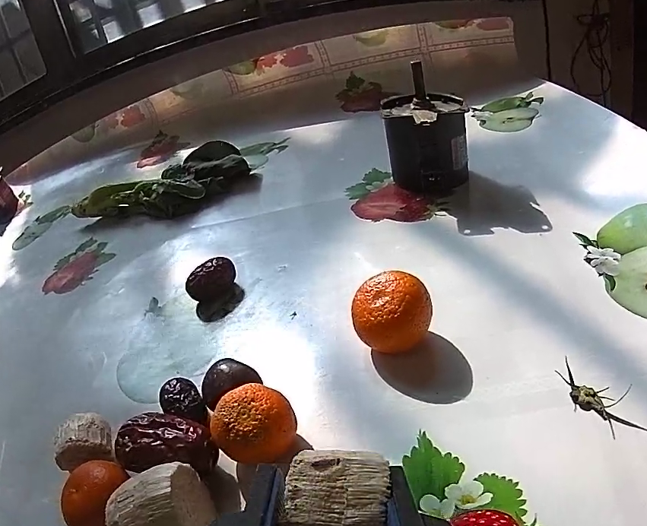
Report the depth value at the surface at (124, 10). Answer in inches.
about 45.6 in
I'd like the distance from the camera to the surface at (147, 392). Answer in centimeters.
about 21.2 cm
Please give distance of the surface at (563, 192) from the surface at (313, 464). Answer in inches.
about 10.4 in
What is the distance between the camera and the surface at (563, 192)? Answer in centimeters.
about 28.6 cm
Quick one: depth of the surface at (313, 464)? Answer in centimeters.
about 10.6 cm
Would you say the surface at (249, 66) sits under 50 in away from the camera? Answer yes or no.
yes
